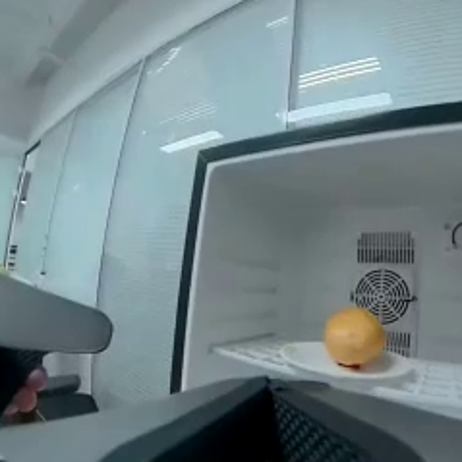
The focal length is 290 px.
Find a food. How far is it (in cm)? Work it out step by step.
Pixel: (352, 331)
Endpoints: (341, 311), (367, 363)
Size in the image = √((367 - 341)² + (363 - 311)²) = 58 px
Physical size ≈ 6.1 cm
Depth = focal length · physical size / size in the image = 290 · 6.1 / 58 = 30.5 cm
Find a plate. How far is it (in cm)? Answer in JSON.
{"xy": [310, 358], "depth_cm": 31.0}
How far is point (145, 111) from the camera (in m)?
1.486
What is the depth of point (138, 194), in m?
1.362
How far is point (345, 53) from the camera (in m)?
0.864
